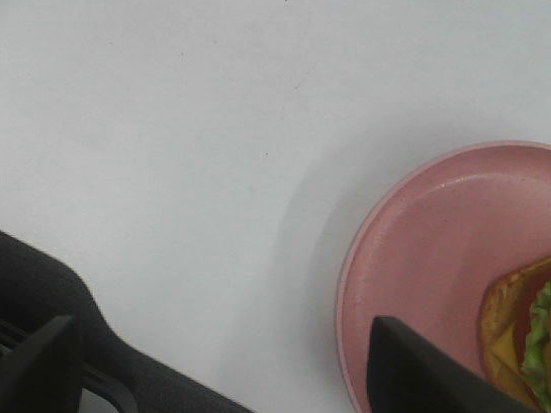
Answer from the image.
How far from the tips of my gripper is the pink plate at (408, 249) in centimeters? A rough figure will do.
21
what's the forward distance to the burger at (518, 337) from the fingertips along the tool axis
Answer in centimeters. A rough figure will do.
11
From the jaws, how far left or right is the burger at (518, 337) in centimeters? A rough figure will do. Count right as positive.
+15
